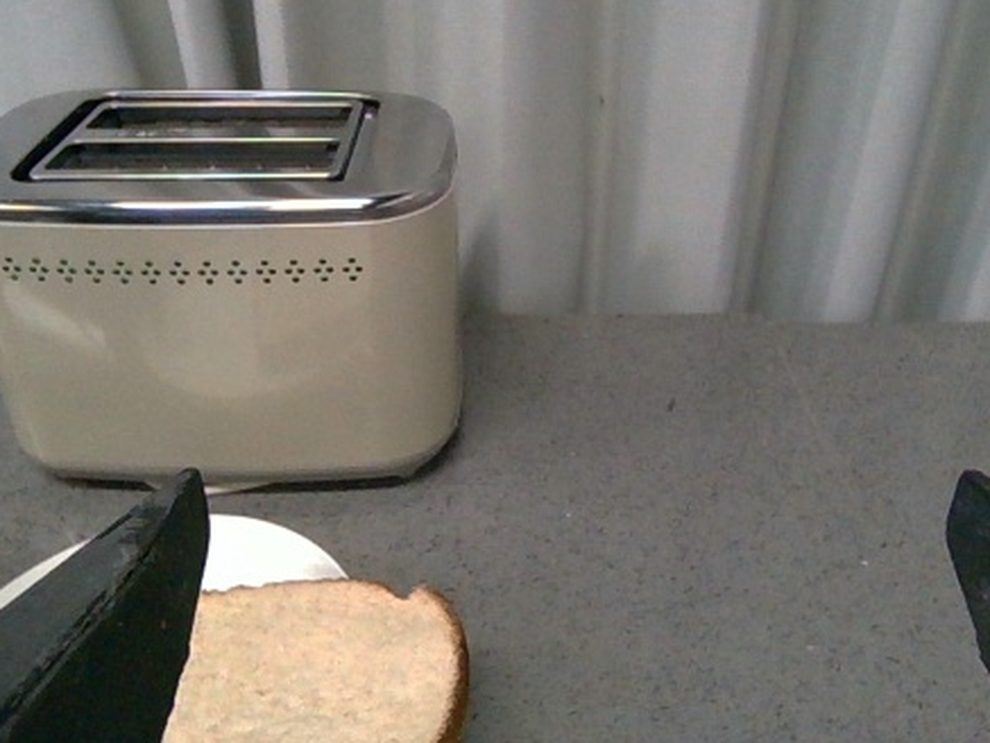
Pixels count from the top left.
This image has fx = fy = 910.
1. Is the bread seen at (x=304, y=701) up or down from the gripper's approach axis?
down
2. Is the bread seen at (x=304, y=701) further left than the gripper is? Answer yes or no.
yes
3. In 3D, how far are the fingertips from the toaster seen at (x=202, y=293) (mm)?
354 millimeters
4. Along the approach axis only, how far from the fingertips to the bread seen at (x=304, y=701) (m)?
0.13 meters
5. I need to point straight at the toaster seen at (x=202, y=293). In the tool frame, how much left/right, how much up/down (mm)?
left: 142 millimeters and down: 143 millimeters
